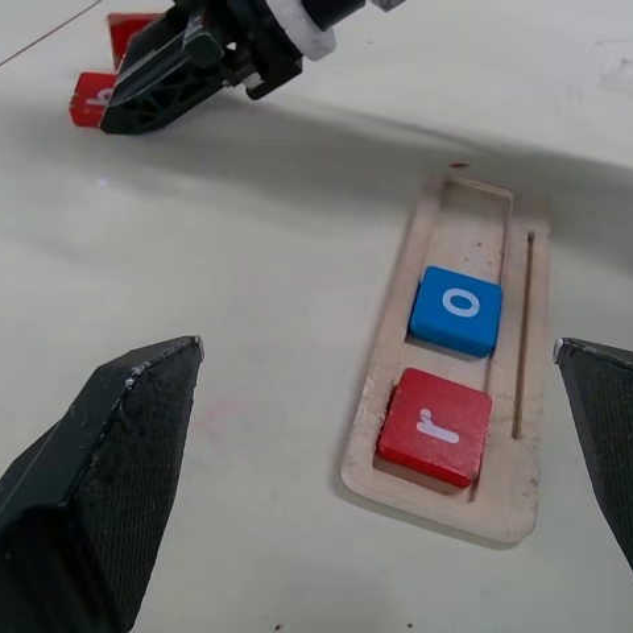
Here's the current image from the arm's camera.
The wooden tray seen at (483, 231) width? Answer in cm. About 6.1cm.
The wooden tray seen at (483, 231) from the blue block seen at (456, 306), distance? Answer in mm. It comes to 57mm.
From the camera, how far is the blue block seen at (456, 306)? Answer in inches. The blue block seen at (456, 306) sits about 7.6in away.
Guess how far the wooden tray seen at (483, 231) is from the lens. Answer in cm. Around 23.3cm.
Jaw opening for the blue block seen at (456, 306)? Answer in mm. Somewhere near 32mm.
